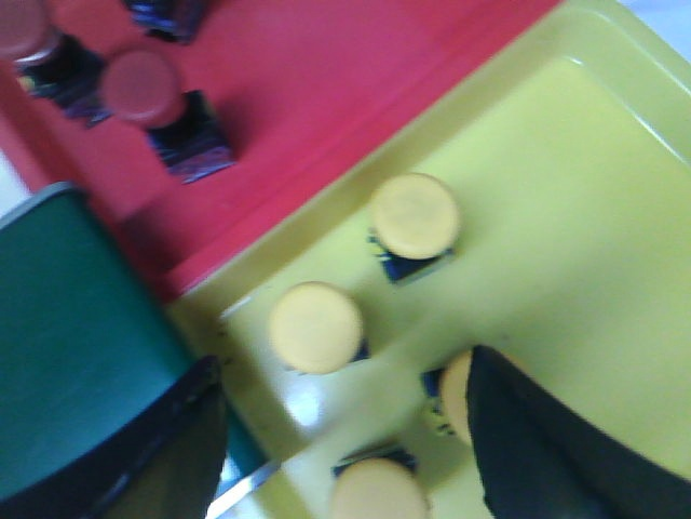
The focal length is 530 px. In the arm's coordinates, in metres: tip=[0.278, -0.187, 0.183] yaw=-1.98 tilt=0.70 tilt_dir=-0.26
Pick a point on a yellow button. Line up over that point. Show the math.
Yellow button: at (416, 215)
Spot straight below the gripper: (390, 411)
Error right in the image ≈ 0.019 m
Error up in the image ≈ 0.077 m
Image right, in the arm's axes = (cos(yaw), sin(yaw)) = (cos(-1.98), sin(-1.98)) = (-0.398, -0.917)
Image up, in the arm's axes = (-sin(yaw), cos(yaw)) = (0.917, -0.398)
Move = error right * image right + error up * image up = 0.019 * (-0.398, -0.917) + 0.077 * (0.917, -0.398) = (0.063, -0.048) m
Goal = tip + move = (0.278, -0.187) + (0.063, -0.048) = (0.341, -0.235) m
Distance to move = sqrt(0.063^2 + (-0.048)^2) = 0.079 m
Lined up to begin with (within 0.02 m)? 0.079 >= 0.02, so no
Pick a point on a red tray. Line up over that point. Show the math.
Red tray: at (310, 81)
Spot straight below the gripper: (390, 411)
Error right in the image ≈ -0.039 m
Error up in the image ≈ 0.198 m
Image right, in the arm's axes = (cos(yaw), sin(yaw)) = (cos(-1.98), sin(-1.98)) = (-0.398, -0.917)
Image up, in the arm's axes = (-sin(yaw), cos(yaw)) = (0.917, -0.398)
Move = error right * image right + error up * image up = -0.039 * (-0.398, -0.917) + 0.198 * (0.917, -0.398) = (0.197, -0.043) m
Goal = tip + move = (0.278, -0.187) + (0.197, -0.043) = (0.475, -0.230) m
Distance to move = sqrt(0.197^2 + (-0.043)^2) = 0.202 m
Lined up to begin with (within 0.02 m)? 0.202 >= 0.02, so no
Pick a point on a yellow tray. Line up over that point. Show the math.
Yellow tray: at (559, 148)
Spot straight below the gripper: (390, 411)
Error right in the image ≈ 0.104 m
Error up in the image ≈ 0.140 m
Image right, in the arm's axes = (cos(yaw), sin(yaw)) = (cos(-1.98), sin(-1.98)) = (-0.398, -0.917)
Image up, in the arm's axes = (-sin(yaw), cos(yaw)) = (0.917, -0.398)
Move = error right * image right + error up * image up = 0.104 * (-0.398, -0.917) + 0.140 * (0.917, -0.398) = (0.087, -0.151) m
Goal = tip + move = (0.278, -0.187) + (0.087, -0.151) = (0.365, -0.338) m
Distance to move = sqrt(0.087^2 + (-0.151)^2) = 0.174 m
Lined up to begin with (within 0.02 m)? 0.174 >= 0.02, so no
